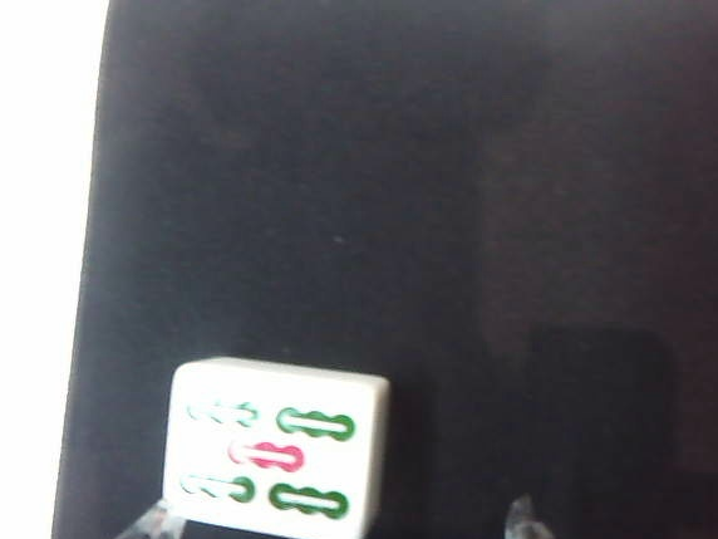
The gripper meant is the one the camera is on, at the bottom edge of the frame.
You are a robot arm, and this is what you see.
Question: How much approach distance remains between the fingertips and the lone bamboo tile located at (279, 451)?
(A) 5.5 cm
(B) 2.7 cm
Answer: B

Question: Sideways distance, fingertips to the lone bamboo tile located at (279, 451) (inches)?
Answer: 0.6 in to the left

